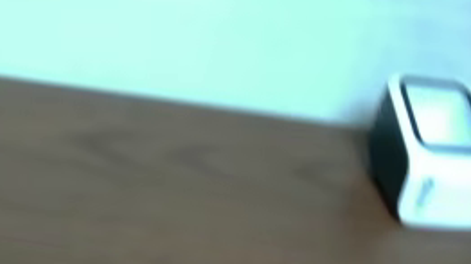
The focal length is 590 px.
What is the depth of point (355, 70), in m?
0.584
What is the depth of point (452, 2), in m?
0.542
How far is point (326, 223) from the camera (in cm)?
48.8
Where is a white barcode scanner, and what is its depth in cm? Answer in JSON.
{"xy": [434, 153], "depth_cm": 47.4}
